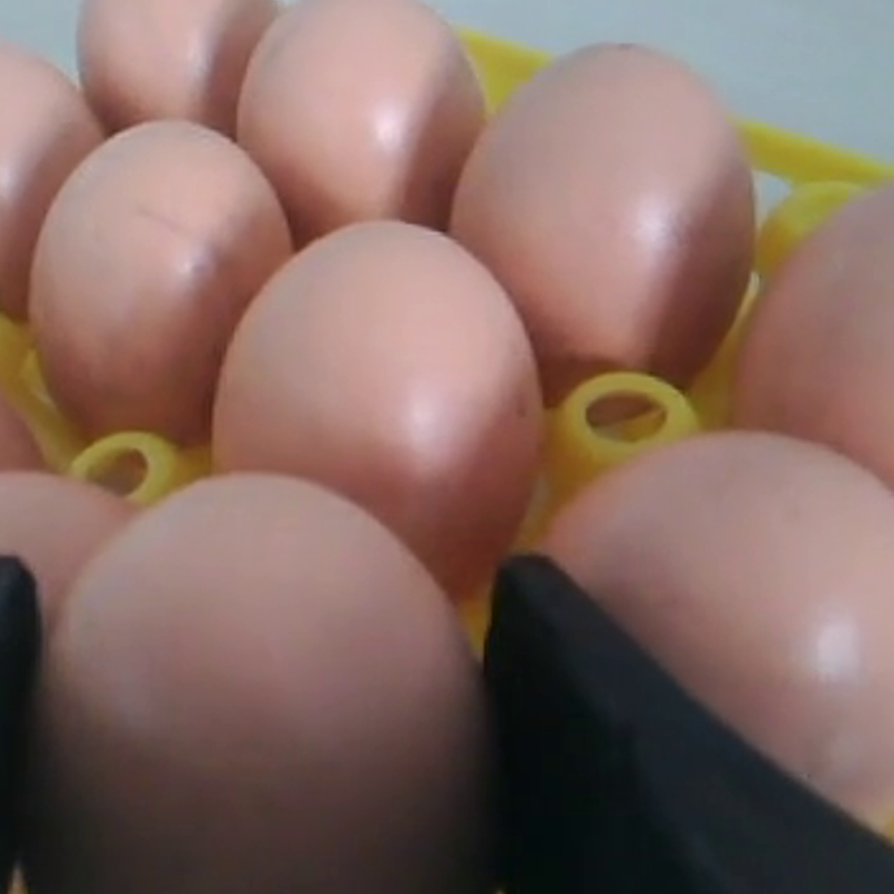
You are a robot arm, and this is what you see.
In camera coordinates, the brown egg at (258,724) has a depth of 0.091 m.
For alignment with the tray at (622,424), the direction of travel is right.
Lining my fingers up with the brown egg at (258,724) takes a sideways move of 0.001 m to the left.
